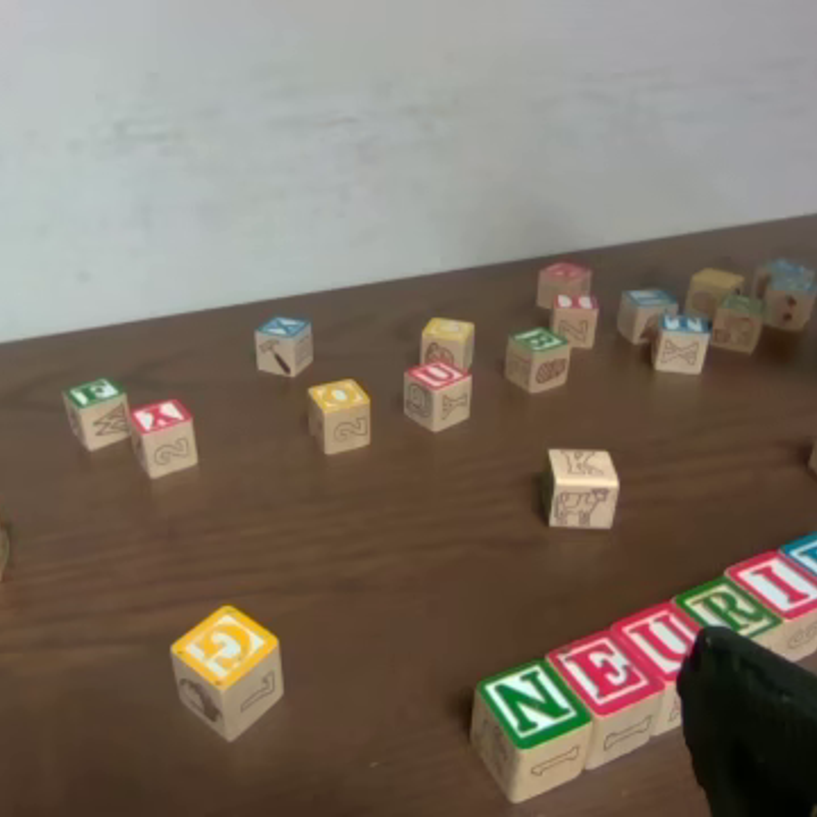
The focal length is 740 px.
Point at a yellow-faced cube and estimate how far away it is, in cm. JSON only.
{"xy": [225, 654], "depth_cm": 27.1}
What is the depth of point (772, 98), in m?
0.695
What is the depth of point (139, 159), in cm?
55.3
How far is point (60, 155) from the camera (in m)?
0.536
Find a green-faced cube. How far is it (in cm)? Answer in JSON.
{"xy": [94, 400], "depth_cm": 43.8}
